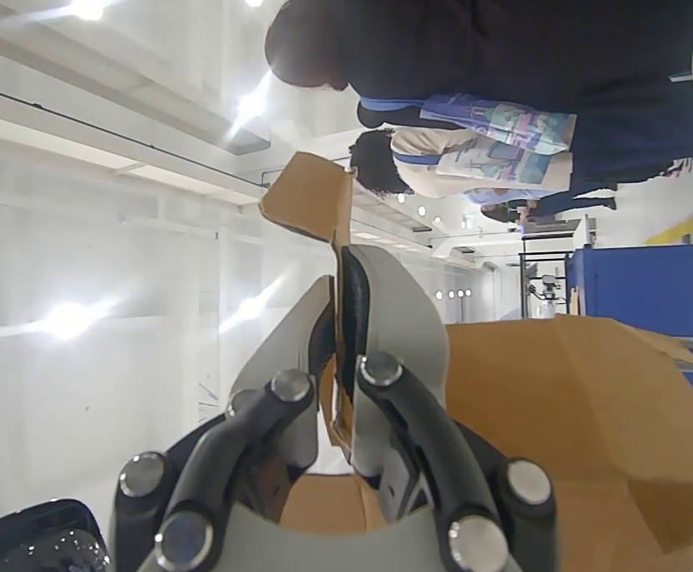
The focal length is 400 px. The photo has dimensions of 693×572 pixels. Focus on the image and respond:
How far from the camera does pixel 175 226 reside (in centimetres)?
460.4

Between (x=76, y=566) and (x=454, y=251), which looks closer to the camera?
(x=76, y=566)

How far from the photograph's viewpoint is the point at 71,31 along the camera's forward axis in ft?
10.737

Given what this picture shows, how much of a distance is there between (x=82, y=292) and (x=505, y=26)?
4.137m

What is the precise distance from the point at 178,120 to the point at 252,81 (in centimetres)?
102.0

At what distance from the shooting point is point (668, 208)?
2.724 metres

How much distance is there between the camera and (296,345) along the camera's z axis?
0.328ft

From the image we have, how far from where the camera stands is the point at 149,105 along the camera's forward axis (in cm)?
418.3

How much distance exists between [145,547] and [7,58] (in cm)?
470.8

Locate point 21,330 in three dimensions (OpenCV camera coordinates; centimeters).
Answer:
(-282.4, 39.1, 331.2)

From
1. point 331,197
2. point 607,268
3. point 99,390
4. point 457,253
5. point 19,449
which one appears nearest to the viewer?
point 331,197

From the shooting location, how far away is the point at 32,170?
3.526m

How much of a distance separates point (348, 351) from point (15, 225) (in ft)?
14.640

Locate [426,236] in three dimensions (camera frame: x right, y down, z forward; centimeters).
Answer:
(165.6, -98.4, 756.2)

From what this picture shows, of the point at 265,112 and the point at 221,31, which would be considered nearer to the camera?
the point at 221,31

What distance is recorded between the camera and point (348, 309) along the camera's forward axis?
0.113 m

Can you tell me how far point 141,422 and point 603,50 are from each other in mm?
4507

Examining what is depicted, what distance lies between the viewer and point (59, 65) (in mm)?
3433

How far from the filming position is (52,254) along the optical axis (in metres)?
3.596

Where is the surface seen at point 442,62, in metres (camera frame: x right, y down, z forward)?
(0.255, -0.563, 0.973)

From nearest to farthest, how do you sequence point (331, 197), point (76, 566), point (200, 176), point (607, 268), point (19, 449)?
point (331, 197), point (76, 566), point (607, 268), point (19, 449), point (200, 176)

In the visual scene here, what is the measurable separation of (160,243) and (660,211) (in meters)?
4.627

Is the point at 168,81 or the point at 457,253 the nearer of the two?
the point at 168,81
